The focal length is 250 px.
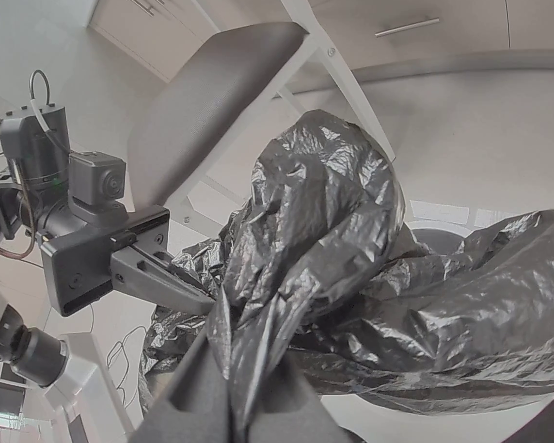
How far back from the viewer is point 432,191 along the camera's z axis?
52.7cm

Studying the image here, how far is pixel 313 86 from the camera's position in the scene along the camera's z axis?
79.9 cm

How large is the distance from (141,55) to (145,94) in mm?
180

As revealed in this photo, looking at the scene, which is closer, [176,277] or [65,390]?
[176,277]

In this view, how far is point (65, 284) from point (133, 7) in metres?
0.907

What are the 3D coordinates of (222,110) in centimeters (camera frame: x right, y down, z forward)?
(-7.1, -14.9, 30.9)

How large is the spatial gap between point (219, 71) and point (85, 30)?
908 millimetres

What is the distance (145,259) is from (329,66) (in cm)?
39.9

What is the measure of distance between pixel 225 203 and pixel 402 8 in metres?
0.798

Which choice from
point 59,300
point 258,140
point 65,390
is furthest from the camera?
point 258,140

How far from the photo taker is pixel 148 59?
82.2 centimetres

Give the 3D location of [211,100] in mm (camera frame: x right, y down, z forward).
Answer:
(-89, -170, 316)

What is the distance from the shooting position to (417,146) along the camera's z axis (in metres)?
0.577

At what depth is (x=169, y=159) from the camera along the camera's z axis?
1.050 feet

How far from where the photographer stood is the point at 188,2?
509 mm

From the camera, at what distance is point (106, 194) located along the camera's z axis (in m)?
0.138

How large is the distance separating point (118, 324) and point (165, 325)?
123.4 centimetres

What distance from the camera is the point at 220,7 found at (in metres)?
0.516

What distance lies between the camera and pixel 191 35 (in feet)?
2.105

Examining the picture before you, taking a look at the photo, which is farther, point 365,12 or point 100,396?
point 365,12

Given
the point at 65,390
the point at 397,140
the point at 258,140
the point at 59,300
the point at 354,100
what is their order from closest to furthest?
the point at 59,300 < the point at 65,390 < the point at 354,100 < the point at 397,140 < the point at 258,140

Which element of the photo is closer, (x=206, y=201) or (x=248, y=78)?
(x=248, y=78)

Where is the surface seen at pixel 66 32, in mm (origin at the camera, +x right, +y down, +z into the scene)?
(-810, -735, 585)
